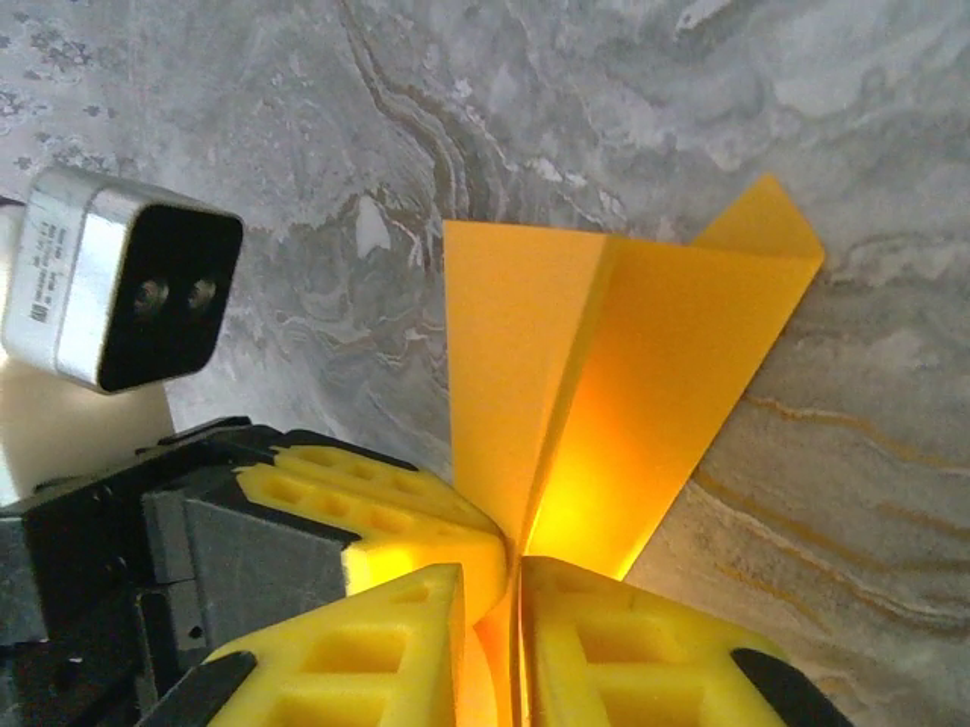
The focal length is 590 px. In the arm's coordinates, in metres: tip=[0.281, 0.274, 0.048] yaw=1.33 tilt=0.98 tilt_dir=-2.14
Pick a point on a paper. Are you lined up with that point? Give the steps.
Paper: pixel (637, 364)
Where the gripper would land, going straight down: (619, 538)
Error right in the picture ≈ 0.004 m
Error up in the picture ≈ 0.033 m
Picture right, in the arm's axes = (cos(yaw), sin(yaw)) = (cos(1.33), sin(1.33)) = (0.238, 0.971)
Picture up, in the arm's axes = (-sin(yaw), cos(yaw)) = (-0.971, 0.238)
Move = error right × picture right + error up × picture up = 0.004 × (0.238, 0.971) + 0.033 × (-0.971, 0.238) = (-0.031, 0.012) m
New position = tip + move = (0.281, 0.274) + (-0.031, 0.012) = (0.250, 0.286) m
Distance to move = √((-0.031)² + 0.012²) = 0.033 m
Lined up (within 0.02 m)? 0.033 ≥ 0.02, so no
